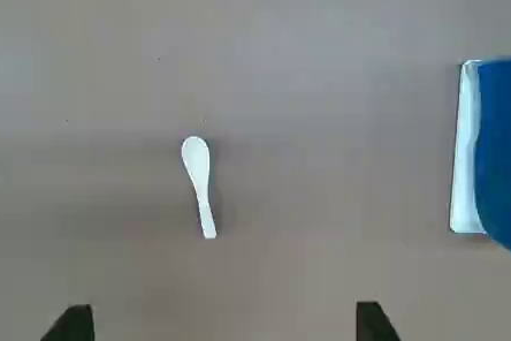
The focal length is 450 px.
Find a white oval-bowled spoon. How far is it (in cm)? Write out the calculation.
Position in the image: (195, 152)
Edges: (192, 136), (212, 238)
Size in pixels = sqrt((212 - 192)^2 + (238 - 136)^2) = 104 px
True size ≈ 14.5 cm
Depth = focal length * true size / size in pixels = 450 * 14.5 / 104 = 62.7 cm
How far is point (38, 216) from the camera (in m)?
0.630
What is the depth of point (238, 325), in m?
0.648
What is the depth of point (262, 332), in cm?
64.9
